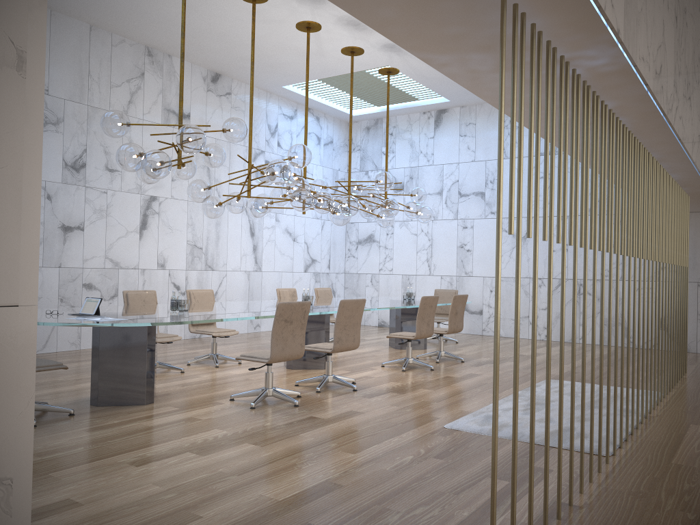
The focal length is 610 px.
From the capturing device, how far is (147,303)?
7.66 m

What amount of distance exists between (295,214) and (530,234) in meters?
10.9

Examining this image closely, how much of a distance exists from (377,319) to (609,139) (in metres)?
10.6

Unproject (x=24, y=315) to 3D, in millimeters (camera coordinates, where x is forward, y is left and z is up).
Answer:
(616, 330, -54)

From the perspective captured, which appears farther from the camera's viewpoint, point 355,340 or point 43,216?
point 43,216

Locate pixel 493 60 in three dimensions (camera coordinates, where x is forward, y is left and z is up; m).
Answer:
(3.41, -0.81, 1.14)

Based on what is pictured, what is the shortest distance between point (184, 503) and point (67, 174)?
7118 millimetres

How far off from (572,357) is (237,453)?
92.2 inches

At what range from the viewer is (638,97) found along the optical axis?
4041mm

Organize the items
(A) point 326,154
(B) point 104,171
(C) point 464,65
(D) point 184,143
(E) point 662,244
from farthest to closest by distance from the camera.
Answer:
(A) point 326,154
(B) point 104,171
(E) point 662,244
(D) point 184,143
(C) point 464,65

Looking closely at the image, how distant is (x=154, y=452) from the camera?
4.23m

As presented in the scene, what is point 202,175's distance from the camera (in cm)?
1123

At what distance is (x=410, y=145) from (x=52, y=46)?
778cm

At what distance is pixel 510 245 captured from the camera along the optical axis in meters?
12.7

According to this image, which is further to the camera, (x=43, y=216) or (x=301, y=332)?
(x=43, y=216)

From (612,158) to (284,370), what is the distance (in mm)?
4961

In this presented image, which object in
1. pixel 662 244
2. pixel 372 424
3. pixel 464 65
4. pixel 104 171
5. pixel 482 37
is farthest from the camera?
pixel 104 171

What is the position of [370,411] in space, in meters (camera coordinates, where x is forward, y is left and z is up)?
(5.61, -0.19, -1.38)

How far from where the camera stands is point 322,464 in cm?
405

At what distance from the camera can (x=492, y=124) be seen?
42.5 feet

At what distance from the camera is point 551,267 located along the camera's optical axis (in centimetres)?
304

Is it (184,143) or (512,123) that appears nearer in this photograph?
(512,123)

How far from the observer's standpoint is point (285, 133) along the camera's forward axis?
517 inches
